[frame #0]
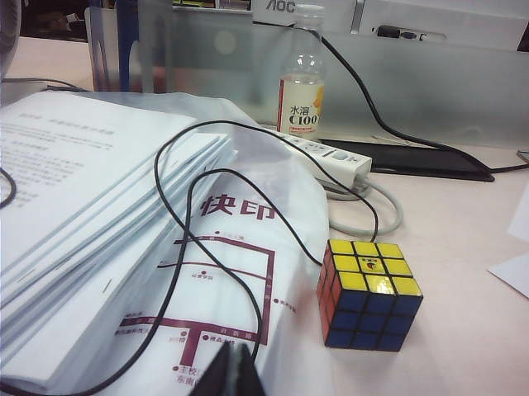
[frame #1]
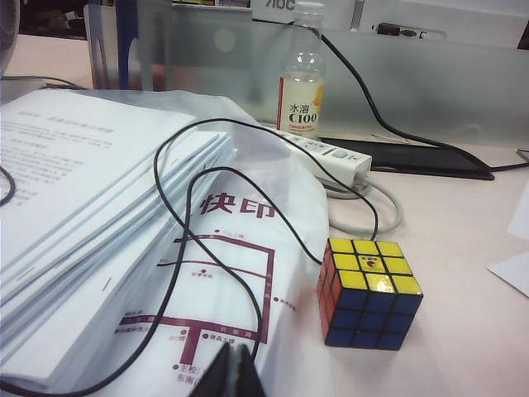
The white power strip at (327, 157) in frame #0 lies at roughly 46.9 cm from the camera.
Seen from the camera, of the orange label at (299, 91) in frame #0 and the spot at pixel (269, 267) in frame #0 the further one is the orange label at (299, 91) in frame #0.
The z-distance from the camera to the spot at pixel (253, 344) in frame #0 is 24.7 cm.
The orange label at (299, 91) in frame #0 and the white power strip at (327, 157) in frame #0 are 12.0 cm apart.
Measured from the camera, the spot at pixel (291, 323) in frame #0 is 27.8 cm away.
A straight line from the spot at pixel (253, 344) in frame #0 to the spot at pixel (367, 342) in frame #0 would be 8.6 cm long.
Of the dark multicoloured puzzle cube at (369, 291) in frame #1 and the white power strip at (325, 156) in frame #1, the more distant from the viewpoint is the white power strip.
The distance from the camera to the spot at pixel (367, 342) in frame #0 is 27.3 cm.
